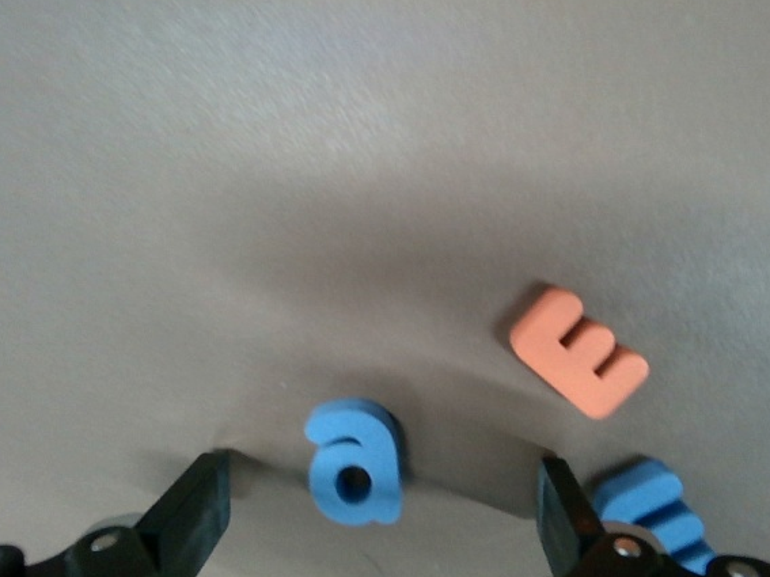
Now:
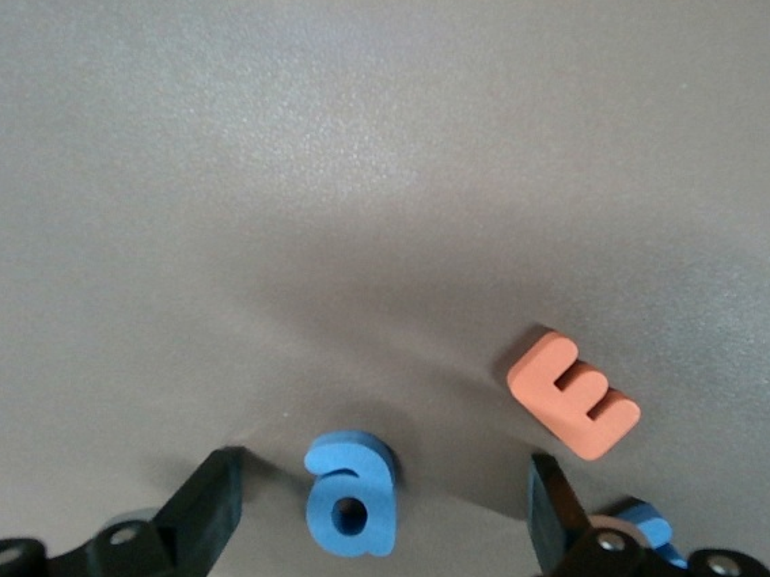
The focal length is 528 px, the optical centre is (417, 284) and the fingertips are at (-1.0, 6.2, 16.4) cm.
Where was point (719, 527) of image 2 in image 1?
[730, 481]
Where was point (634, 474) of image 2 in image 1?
[643, 431]
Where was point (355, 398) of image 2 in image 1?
[354, 365]
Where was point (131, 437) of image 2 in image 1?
[119, 427]
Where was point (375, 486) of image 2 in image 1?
[378, 453]
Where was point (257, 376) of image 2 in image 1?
[252, 347]
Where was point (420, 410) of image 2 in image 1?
[421, 375]
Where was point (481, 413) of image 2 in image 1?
[484, 377]
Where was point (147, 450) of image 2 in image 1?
[137, 438]
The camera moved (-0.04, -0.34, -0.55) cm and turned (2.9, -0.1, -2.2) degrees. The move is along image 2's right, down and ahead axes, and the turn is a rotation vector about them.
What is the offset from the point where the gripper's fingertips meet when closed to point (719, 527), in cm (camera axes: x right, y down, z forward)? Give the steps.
Same point in image 1: (730, 481)
Lens distortion: small
Without the rotation = (730, 481) rotated by (-2.9, 0.1, 2.2) degrees = (729, 525)
Disparity in x = 729 - 719 = 10 px
Pixels from centre = 729 - 417 = 312 px
Depth = (focal length * move right - pixels from centre * move ahead) / disparity = (528 * (-0.04) - 312 * (-0.55)) / 10 = (-21.12 - (-171.6)) / 10 = 150.48 / 10 = 15.0 cm
Right of the camera = (x - centre x) * depth / focal length = (719 - 417) * 15.0 / 528 = 8.6 cm
Down from the camera = (y - centre y) * depth / focal length = (527 - 284) * 15.0 / 528 = 6.9 cm
Offset = (right, down, depth) - fingertips = (8.6, 6.9, 15.0) - (-1.0, 6.2, 16.4) = (9.6, 0.7, -1.4) cm
Would the fingertips close on that exact spot? no
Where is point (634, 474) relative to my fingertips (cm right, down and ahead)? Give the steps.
Same point in image 1: (643, 431)
Lens distortion: small
Without the rotation = (643, 431) rotated by (-2.9, 0.1, 2.2) degrees = (641, 469)
Disparity in x = 641 - 634 = 7 px, too small to triangulate
Depth ≈ 14.5 cm
Right of the camera = (x - centre x) * depth / focal length = (634 - 417) * 14.5 / 528 = 6.0 cm
Down from the camera = (y - centre y) * depth / focal length = (474 - 284) * 14.5 / 528 = 5.2 cm
Offset = (right, down, depth) - fingertips = (6.0, 5.2, 14.5) - (-1.0, 6.2, 16.4) = (7.0, -1.0, -1.9) cm
Would the fingertips close on that exact spot? no
